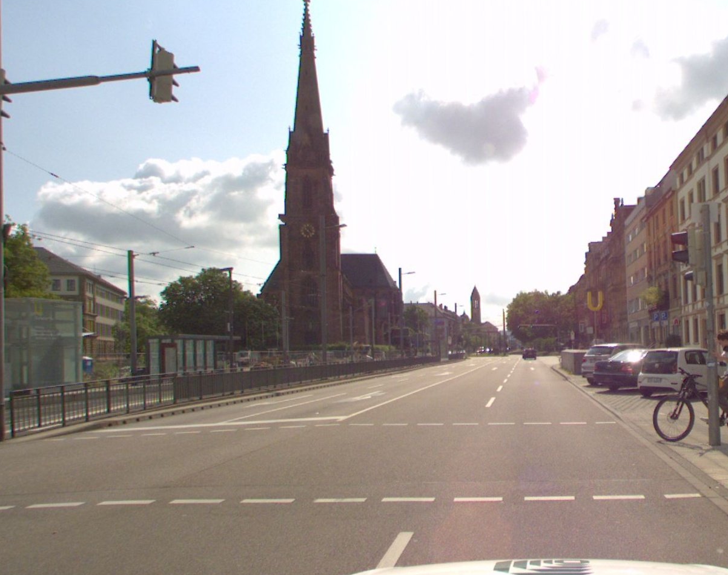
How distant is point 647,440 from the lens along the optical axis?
818 cm

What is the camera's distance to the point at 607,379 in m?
18.0

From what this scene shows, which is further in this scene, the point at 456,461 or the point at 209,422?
the point at 209,422

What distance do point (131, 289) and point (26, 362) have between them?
7.36 m

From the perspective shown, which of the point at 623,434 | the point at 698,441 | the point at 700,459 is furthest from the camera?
the point at 623,434

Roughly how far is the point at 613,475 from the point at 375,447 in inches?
152

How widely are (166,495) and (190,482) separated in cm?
50

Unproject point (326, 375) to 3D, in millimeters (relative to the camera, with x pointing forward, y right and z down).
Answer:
(32864, -1615, 4669)

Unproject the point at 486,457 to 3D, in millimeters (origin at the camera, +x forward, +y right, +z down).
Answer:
(7690, 1659, 2264)

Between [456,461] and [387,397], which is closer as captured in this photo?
[456,461]

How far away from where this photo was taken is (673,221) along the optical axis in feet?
157

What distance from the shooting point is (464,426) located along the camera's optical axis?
11076mm

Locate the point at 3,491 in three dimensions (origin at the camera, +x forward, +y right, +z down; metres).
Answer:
(7.91, -3.85, 2.32)

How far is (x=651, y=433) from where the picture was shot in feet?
29.0

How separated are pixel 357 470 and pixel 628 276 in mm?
72262

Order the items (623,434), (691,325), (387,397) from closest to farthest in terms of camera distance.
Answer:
(623,434), (387,397), (691,325)

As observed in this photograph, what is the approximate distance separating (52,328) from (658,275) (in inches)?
1859

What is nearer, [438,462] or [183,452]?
[438,462]

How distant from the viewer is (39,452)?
38.8ft

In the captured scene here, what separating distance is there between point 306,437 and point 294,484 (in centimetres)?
374

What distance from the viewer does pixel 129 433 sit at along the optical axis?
14.1m

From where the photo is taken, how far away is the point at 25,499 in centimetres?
724

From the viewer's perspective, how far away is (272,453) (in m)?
9.01
